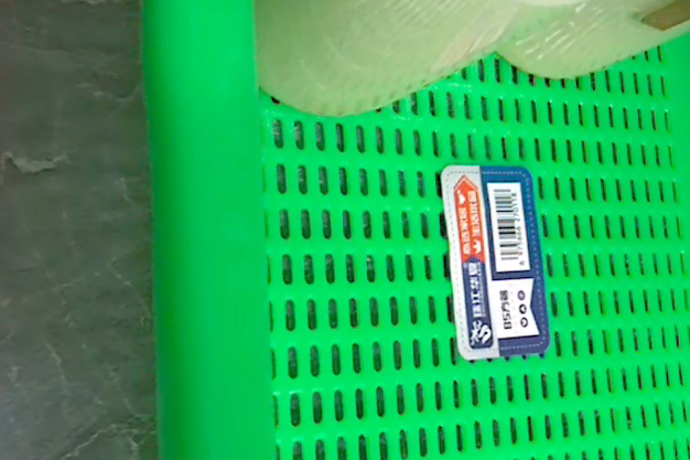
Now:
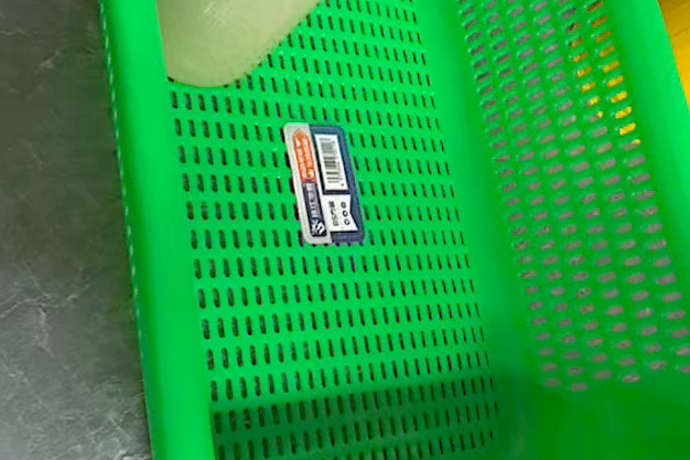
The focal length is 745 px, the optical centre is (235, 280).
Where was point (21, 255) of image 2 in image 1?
[105, 357]
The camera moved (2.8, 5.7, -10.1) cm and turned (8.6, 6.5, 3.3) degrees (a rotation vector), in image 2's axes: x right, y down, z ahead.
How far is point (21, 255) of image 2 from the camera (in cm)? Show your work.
In image 1: (105, 357)
Lens distortion: small
Corrected for the turn = (105, 357) rotated by (-8.6, -6.5, -3.3) degrees = (19, 487)
Shift in y = 487 - 255 = 232 px
Pixels from centre = 487 - 280 = 207 px
Depth = (focal length × move down - pixels from centre × move ahead) / shift = (745 × 5.7 - 207 × (-10.1)) / 232 = (4246.5 - (-2090.7)) / 232 = 6337.2 / 232 = 27.3 cm
